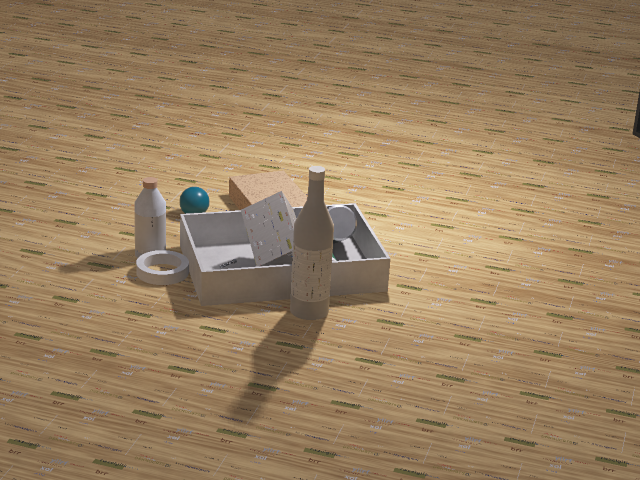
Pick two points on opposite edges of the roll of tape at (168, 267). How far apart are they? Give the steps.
True size ≈ 10.4 cm
Endpoints: (136, 267), (188, 267)
Size in the image = 188 - 136 = 52 px
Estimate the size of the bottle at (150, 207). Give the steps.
True size ≈ 15.5 cm
Endpoints: (150, 177), (150, 251)
Size in the image = 251 - 177 = 74 px
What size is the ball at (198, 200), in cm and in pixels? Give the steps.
True size ≈ 6.5 cm
Endpoints: (179, 200), (209, 200)
Size in the image = 209 - 179 = 30 px
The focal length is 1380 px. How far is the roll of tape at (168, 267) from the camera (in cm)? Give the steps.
Distance from the camera = focal length · true size / size in the image = 1380 · 10.4 / 52 = 276.0 cm
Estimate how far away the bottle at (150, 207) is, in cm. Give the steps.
Distance from the camera = focal length · true size / size in the image = 1380 · 15.5 / 74 = 289.1 cm
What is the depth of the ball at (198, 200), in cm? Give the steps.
Distance from the camera = focal length · true size / size in the image = 1380 · 6.5 / 30 = 299.0 cm
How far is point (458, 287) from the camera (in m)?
2.807
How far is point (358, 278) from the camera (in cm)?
274.5
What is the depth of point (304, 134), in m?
3.499
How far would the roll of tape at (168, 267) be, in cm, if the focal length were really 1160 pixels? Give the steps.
Distance from the camera = focal length · true size / size in the image = 1160 · 10.4 / 52 = 232.0 cm
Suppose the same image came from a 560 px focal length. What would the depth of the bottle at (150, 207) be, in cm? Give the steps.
Distance from the camera = focal length · true size / size in the image = 560 · 15.5 / 74 = 117.3 cm
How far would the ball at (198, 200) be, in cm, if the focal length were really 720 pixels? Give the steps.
Distance from the camera = focal length · true size / size in the image = 720 · 6.5 / 30 = 156.0 cm
